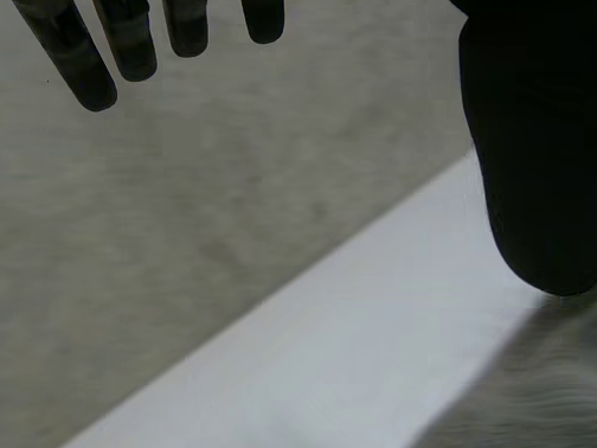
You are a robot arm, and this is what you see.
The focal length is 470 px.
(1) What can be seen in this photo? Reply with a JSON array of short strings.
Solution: ["dark gripper fingers", "mottled grey-brown surface", "plain pale band", "streaky grey area"]
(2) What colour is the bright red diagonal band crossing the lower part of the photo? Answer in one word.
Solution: White
(3) If I'm looking through this camera, how far away is the point at (566, 404) in cm? Digits only.
Solution: 27.7
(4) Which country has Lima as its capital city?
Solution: Peru
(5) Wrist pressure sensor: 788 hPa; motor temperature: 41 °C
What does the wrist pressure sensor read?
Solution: 788 hPa
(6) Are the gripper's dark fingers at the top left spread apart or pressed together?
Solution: They are spread apart, with gaps between them.
(7) What's the depth to the point at (33, 395) in cm? Digits only.
Solution: 56.2
